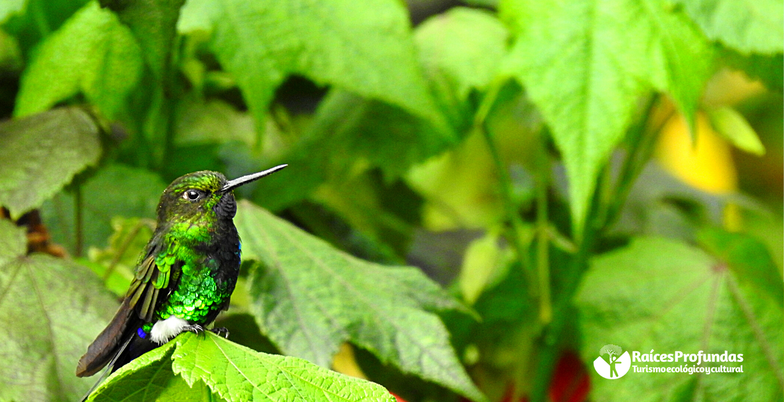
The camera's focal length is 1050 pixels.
Say how far the spot at (178,309) is from the hummingbird located at (176,271). Give it in cm. Leave out the unit.
Answer:
1.1
I want to know how far the spot at (27,31) is from the camera. Give it in cm. Leave out the unit.
Answer:
46.4
Which is at a greater distance from the camera, the spot at (178,309) or the spot at (566,58)?
Answer:
spot at (566,58)
Depth-wise, which is further back, the hummingbird located at (176,271) or the spot at (355,283)?
Answer:
spot at (355,283)
How far off is the spot at (566,58) from the spot at (355,283), in cm? Leave out the unit.
Answer:
13.5
